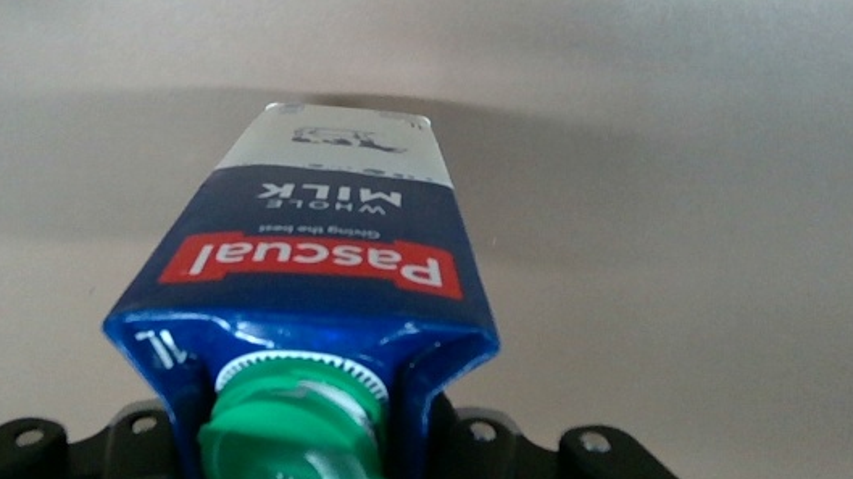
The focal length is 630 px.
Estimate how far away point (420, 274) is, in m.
0.124
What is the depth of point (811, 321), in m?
0.376
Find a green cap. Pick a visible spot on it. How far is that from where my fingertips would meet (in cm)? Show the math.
Where the fingertips would meet: at (320, 396), depth ≈ 16.4 cm
Green cap: at (292, 434), depth ≈ 10.2 cm
Ahead = object depth - fingertip depth = 10.2 - 16.4 = -6.2 cm
Right of the fingertips ≈ -0.1 cm
Down from the fingertips ≈ -1.7 cm
Distance = √(ahead² + right² + down²) = √((-6.2)² + (-0.1)² + (-1.7)²) = 6.4 cm
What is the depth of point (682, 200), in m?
0.355
